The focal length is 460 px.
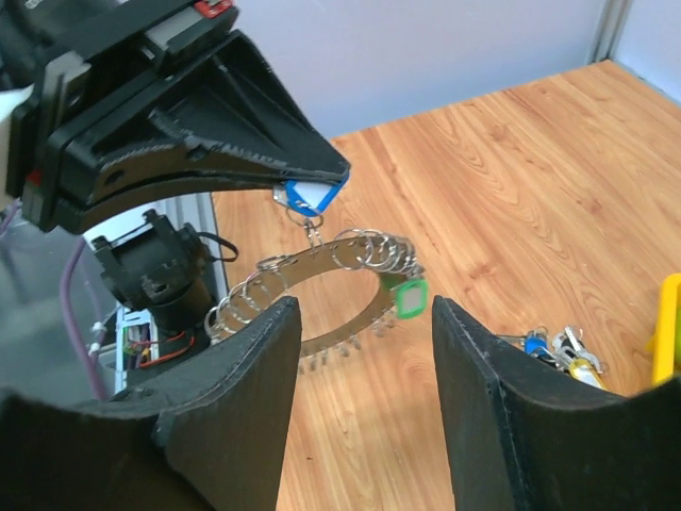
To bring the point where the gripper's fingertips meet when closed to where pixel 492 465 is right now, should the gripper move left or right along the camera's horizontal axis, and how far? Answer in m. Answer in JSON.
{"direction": "right", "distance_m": 0.022}

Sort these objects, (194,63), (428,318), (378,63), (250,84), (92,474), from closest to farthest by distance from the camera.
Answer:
(92,474) → (194,63) → (250,84) → (428,318) → (378,63)

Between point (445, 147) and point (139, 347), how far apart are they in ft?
1.585

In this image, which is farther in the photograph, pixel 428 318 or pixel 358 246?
pixel 428 318

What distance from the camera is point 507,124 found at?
2.240 ft

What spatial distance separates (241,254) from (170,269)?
0.168 meters

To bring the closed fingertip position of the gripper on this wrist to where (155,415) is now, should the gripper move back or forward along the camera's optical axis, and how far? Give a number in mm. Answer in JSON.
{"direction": "back", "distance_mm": 97}

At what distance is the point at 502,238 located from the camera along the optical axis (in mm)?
545

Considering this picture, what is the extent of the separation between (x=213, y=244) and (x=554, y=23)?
656 mm

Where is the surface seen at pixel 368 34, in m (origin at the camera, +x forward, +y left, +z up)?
(0.667, -0.043, 0.325)

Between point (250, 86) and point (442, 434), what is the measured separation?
0.341m

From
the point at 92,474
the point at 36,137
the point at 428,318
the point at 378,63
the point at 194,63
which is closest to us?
the point at 92,474

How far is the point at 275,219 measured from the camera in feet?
2.034

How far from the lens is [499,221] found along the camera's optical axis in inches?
22.12

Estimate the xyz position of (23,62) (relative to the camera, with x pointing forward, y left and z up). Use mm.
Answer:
(155, 104, 64)

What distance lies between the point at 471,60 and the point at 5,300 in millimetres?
756

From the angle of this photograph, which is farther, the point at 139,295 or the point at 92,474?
the point at 139,295

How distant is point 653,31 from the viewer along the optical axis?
688mm

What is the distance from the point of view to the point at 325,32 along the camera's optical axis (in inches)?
25.52

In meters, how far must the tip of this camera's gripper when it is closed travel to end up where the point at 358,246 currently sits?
0.073

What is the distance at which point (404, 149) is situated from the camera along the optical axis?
0.675 m

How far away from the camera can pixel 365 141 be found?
70.0 cm

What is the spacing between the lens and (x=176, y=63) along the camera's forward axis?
167 millimetres

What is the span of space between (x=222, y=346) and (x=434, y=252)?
0.465 m

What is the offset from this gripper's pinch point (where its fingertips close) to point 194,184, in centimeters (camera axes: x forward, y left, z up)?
(4.6, 6.4, 4.7)

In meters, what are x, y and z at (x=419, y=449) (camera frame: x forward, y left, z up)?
(0.407, -0.072, -0.175)

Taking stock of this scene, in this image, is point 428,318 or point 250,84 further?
point 428,318
